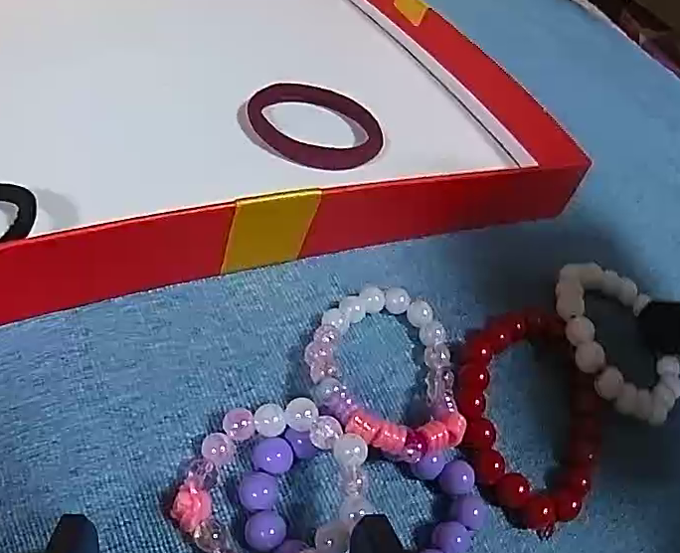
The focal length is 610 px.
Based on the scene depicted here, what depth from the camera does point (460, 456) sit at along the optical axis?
15.7cm

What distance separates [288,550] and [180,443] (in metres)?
0.038

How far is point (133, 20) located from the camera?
0.889 feet

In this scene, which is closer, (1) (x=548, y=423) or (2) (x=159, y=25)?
(1) (x=548, y=423)

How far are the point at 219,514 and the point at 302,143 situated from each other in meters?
0.133

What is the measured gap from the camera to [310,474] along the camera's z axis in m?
0.144

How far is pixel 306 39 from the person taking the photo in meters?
0.288

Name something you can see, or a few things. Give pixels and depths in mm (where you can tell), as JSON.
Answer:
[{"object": "red box", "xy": [22, 283], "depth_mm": 141}, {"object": "clear-pink bead bracelet", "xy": [385, 378]}, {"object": "maroon hair tie", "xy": [315, 126]}]

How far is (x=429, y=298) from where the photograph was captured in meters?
0.193

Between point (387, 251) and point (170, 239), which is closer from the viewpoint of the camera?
point (170, 239)

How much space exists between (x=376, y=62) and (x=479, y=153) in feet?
0.240

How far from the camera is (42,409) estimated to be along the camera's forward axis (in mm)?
137

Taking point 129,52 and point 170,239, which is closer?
point 170,239

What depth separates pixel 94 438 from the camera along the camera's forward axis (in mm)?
135

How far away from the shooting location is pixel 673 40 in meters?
0.736

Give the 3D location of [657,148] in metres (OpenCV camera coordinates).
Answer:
(0.196, -0.083, 0.333)

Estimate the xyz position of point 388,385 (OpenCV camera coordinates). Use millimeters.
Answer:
(14, 30, 167)

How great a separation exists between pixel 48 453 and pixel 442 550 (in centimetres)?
9.9
